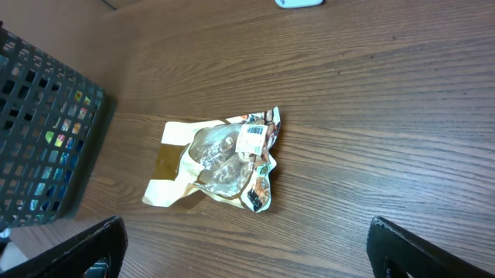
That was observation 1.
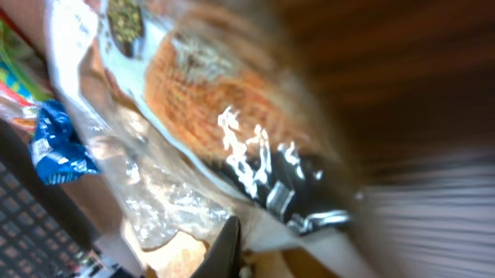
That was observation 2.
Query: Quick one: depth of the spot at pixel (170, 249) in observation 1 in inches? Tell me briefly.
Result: About 16.4 inches.
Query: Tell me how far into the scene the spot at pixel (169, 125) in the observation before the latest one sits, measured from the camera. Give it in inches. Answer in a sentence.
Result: The depth is 19.4 inches.
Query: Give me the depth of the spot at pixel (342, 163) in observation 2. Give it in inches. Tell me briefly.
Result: About 3.2 inches from the camera.
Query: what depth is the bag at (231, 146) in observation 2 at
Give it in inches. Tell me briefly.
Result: Approximately 4.1 inches.
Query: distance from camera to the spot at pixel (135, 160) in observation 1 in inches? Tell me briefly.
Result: Roughly 21.4 inches.
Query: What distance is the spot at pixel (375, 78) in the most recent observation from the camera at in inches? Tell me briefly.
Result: Maybe 2.5 inches.
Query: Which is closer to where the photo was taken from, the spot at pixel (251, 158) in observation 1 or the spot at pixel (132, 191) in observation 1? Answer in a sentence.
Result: The spot at pixel (251, 158) in observation 1 is closer.
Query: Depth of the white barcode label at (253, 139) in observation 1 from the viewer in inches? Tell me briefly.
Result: About 14.1 inches from the camera.
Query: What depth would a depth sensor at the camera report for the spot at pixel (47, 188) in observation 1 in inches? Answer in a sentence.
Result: I'd estimate 21.6 inches.
